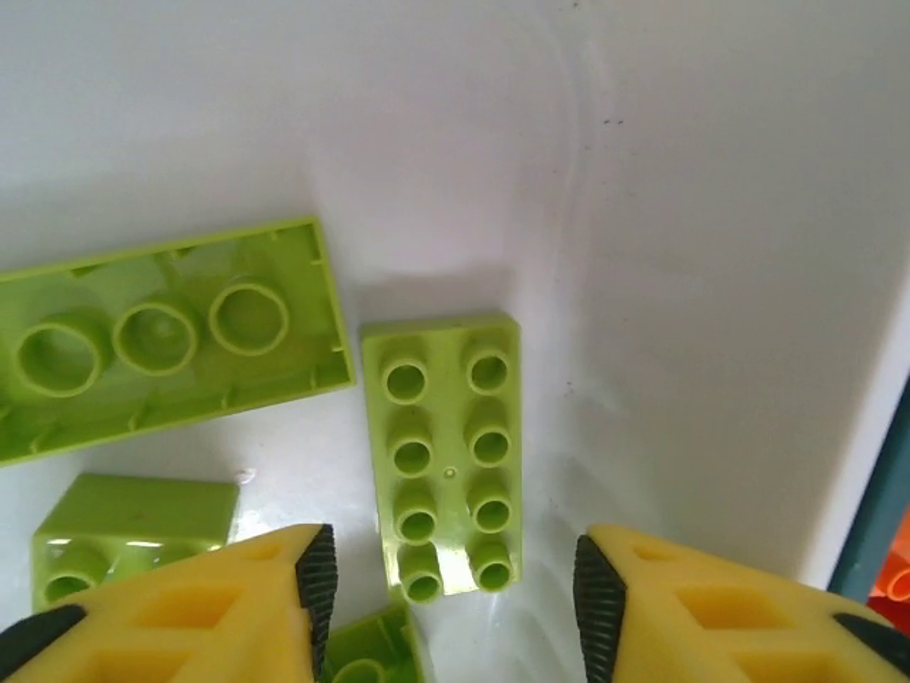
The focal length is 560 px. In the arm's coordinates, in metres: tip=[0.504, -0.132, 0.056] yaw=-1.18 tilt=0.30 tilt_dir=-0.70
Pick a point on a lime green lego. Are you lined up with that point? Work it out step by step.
Lime green lego: pixel (444, 453)
Going straight down, the gripper lands at: (424, 475)
Gap right in the image ≈ 0.004 m
Gap up in the image ≈ 0.004 m
Image right, in the arm's axes = (cos(yaw), sin(yaw)) = (cos(-1.18), sin(-1.18)) = (0.381, -0.925)
Image up, in the arm's axes = (-sin(yaw), cos(yaw)) = (0.925, 0.381)
Move = gap right × image right + gap up × image up = 0.004 × (0.381, -0.925) + 0.004 × (0.925, 0.381) = (0.005, -0.002) m
Goal = tip + move = (0.504, -0.132) + (0.005, -0.002) = (0.509, -0.134) m
Length of the move = √(0.005² + (-0.002)²) = 0.005 m
Lined up (within 0.02 m)? 0.005 < 0.02, so yes
